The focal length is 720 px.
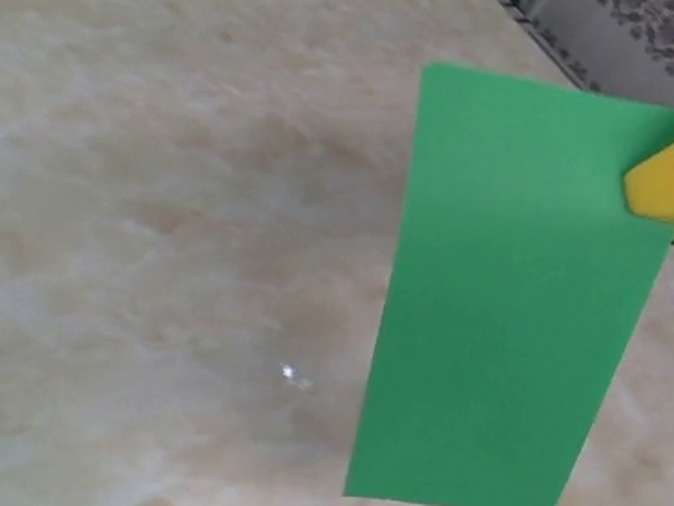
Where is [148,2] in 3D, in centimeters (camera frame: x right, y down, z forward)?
(-14.6, -19.4, 58.3)

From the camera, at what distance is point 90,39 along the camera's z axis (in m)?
0.532

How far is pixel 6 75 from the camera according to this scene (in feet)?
1.575

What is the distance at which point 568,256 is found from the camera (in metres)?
0.237

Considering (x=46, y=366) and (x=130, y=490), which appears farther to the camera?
(x=46, y=366)

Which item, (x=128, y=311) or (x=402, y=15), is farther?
(x=402, y=15)

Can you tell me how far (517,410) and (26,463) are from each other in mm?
226

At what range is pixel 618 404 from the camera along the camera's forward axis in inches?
19.28

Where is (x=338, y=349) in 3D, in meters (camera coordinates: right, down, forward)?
(0.001, 0.059, 0.436)

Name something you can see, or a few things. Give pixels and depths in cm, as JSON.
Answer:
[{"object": "green paper", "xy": [514, 298], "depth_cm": 24.2}]

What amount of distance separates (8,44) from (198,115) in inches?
5.10

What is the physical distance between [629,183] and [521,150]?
0.037 m

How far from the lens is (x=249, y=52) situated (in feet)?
1.937

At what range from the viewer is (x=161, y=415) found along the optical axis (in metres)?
0.369

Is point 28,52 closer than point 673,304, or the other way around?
point 28,52

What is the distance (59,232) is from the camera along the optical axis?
41.7cm

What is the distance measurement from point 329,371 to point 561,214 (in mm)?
219

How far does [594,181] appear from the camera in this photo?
0.769ft
